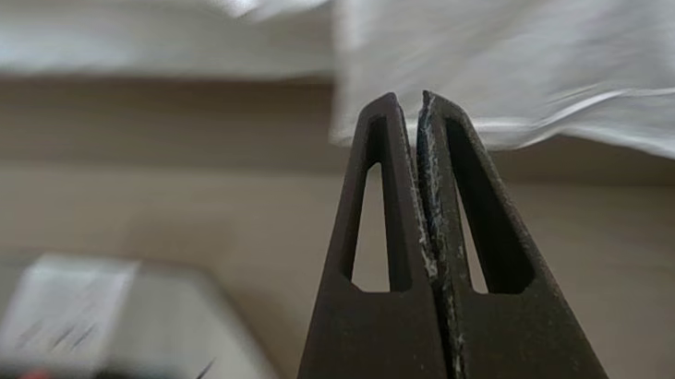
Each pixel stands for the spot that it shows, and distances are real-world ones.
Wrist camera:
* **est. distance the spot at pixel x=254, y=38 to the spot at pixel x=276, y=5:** 14 cm.
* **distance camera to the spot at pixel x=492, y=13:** 36 cm.
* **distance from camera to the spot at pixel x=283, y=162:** 89 cm.
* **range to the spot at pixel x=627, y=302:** 80 cm.
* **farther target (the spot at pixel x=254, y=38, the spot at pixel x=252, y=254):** The spot at pixel x=252, y=254.
